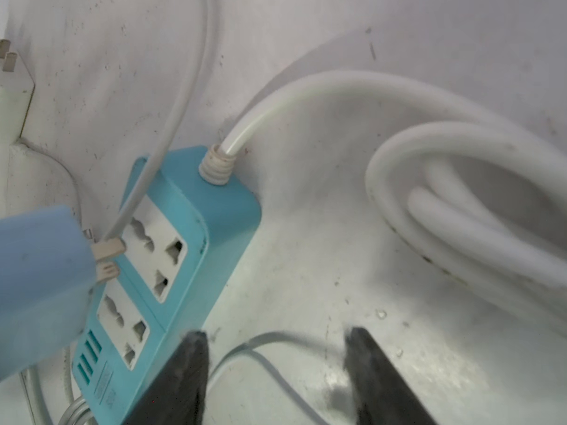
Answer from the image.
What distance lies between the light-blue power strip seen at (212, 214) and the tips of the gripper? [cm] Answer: The light-blue power strip seen at (212, 214) is 4.7 cm away.
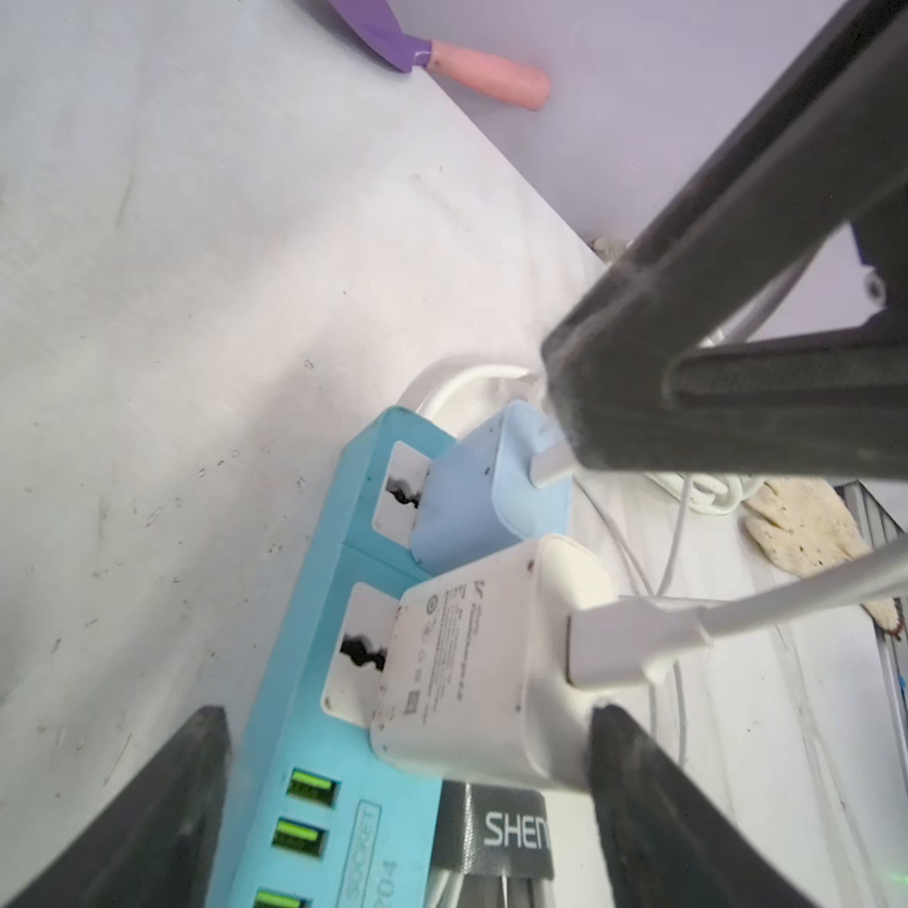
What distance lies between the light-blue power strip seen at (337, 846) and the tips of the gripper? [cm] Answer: The light-blue power strip seen at (337, 846) is 5.3 cm away.
